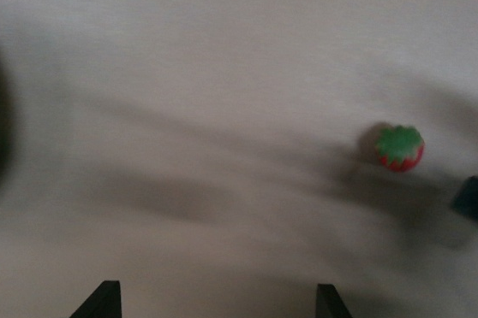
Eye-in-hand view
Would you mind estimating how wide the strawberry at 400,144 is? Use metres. about 0.033 metres
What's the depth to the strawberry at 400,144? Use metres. about 0.229 metres
